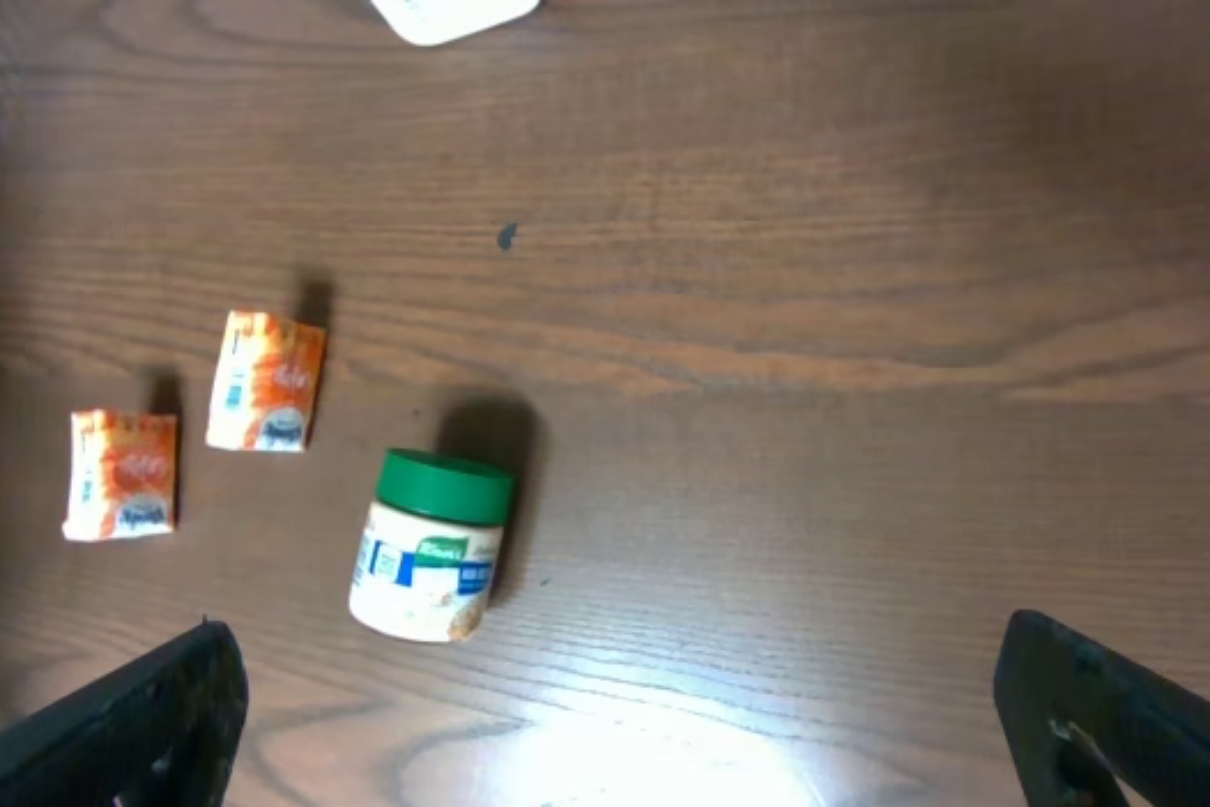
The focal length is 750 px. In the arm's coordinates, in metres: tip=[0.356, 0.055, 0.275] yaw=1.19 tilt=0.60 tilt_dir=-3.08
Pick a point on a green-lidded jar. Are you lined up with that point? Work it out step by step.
Green-lidded jar: pixel (442, 495)
Where the gripper would land if lowered vertically: (769, 543)
Error right in the image ≈ -0.144 m
Error up in the image ≈ 0.022 m
Image right, in the arm's axes = (cos(yaw), sin(yaw)) = (cos(1.19), sin(1.19)) = (0.372, 0.928)
Image up, in the arm's axes = (-sin(yaw), cos(yaw)) = (-0.928, 0.372)
Move = error right · image right + error up · image up = -0.144 · (0.372, 0.928) + 0.022 · (-0.928, 0.372) = (-0.074, -0.125) m
Target = tip + move = (0.356, 0.055) + (-0.074, -0.125) = (0.282, -0.070) m
Length of the move = √((-0.074)² + (-0.125)²) = 0.145 m
Lined up (within 0.02 m)? 0.145 ≥ 0.02, so no
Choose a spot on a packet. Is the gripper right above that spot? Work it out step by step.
Packet: pixel (270, 366)
Where the gripper would land if lowered vertically: (769, 543)
Error right in the image ≈ -0.261 m
Error up in the image ≈ 0.089 m
Image right, in the arm's axes = (cos(yaw), sin(yaw)) = (cos(1.19), sin(1.19)) = (0.372, 0.928)
Image up, in the arm's axes = (-sin(yaw), cos(yaw)) = (-0.928, 0.372)
Move = error right · image right + error up · image up = -0.261 · (0.372, 0.928) + 0.089 · (-0.928, 0.372) = (-0.180, -0.209) m
Target = tip + move = (0.356, 0.055) + (-0.180, -0.209) = (0.176, -0.154) m
Length of the move = √((-0.180)² + (-0.209)²) = 0.276 m
Lined up (within 0.02 m)? 0.276 ≥ 0.02, so no
